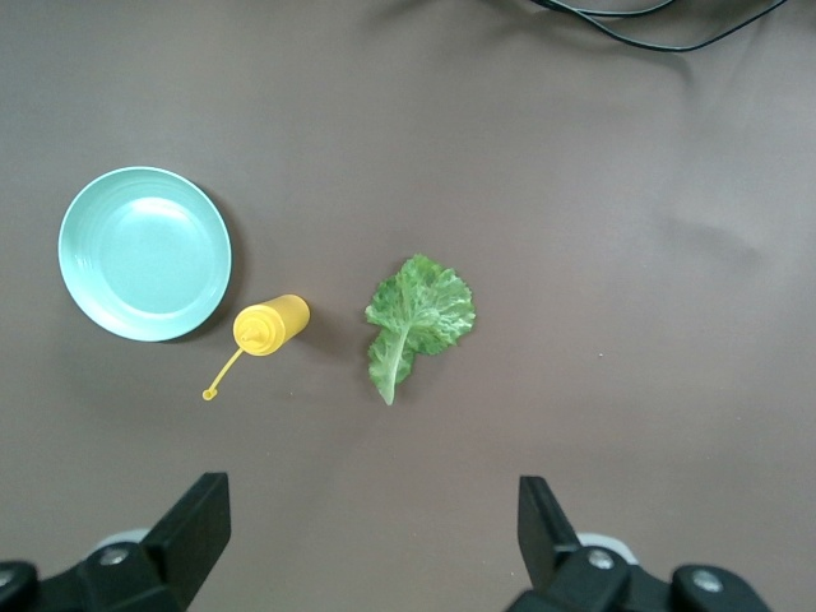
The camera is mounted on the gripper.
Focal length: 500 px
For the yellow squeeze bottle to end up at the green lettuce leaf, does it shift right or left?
right

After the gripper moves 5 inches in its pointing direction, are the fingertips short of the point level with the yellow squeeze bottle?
yes

